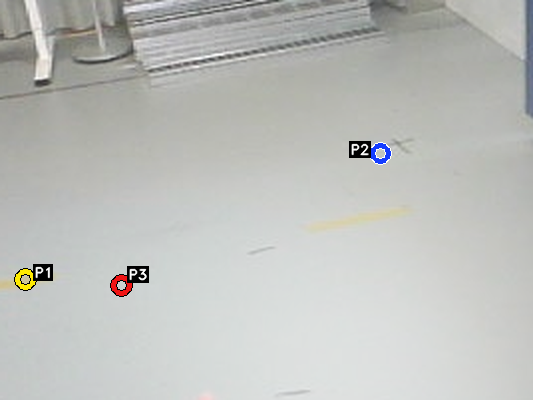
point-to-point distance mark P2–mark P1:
1.06 m.
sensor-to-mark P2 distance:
2.80 m.
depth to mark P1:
2.38 m.
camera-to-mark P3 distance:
2.30 m.
